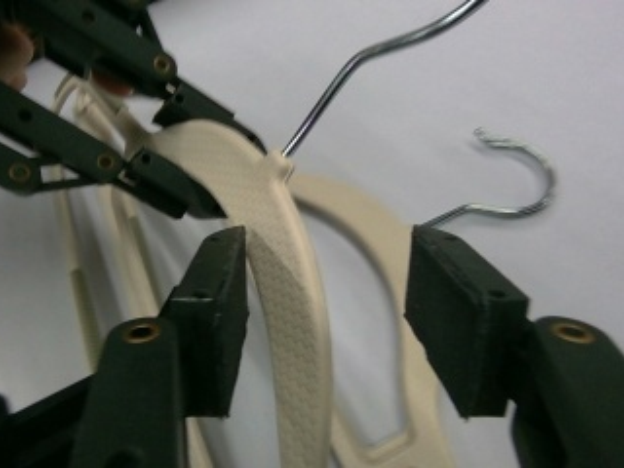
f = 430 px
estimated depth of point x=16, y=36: 13.3 cm
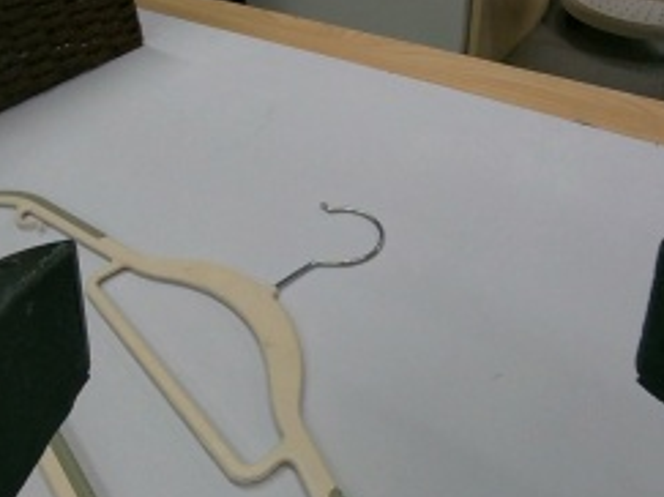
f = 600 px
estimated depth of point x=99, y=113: 45.3 cm
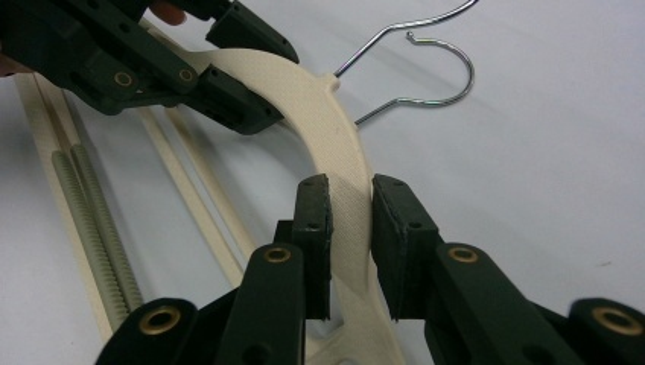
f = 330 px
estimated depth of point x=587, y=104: 16.0 cm
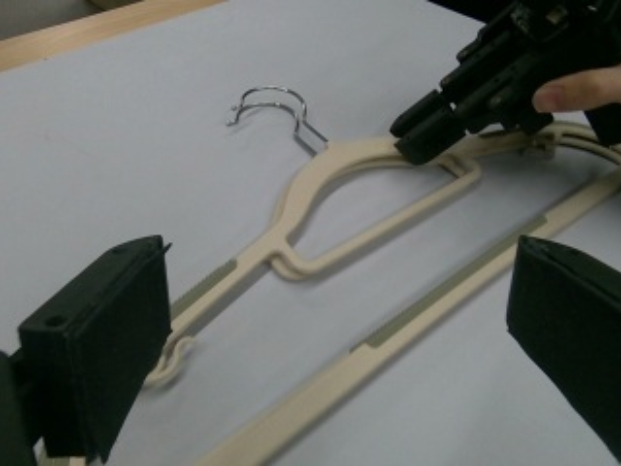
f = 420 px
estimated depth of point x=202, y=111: 31.1 cm
